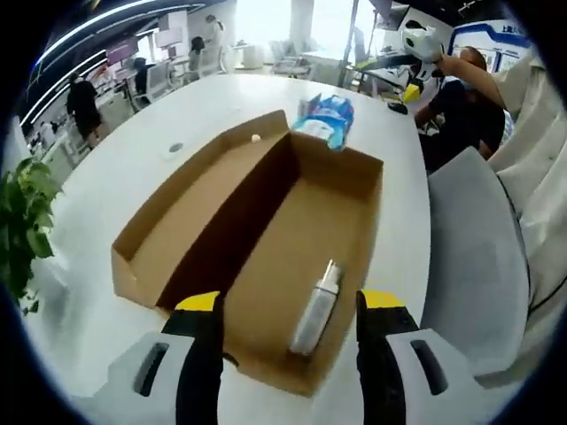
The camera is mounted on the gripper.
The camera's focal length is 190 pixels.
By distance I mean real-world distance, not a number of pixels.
Measured point to point, point (258, 247) and point (422, 136) are 48.7 in apart.
The picture puts point (368, 104) at a depth of 24.3 in.
When point (144, 140) and point (258, 247) are compared by distance to the camera, the closer is point (258, 247).
Relative to the camera, point (415, 266) is deeper than point (203, 236) by 2.9 in.
In this image, the depth of point (422, 136) is roughly 36.3 in.
The 3D distance between point (144, 140) and point (415, 266) comes to 29.5 in.
Looking through the camera, point (336, 320) is about 6.4 in away.
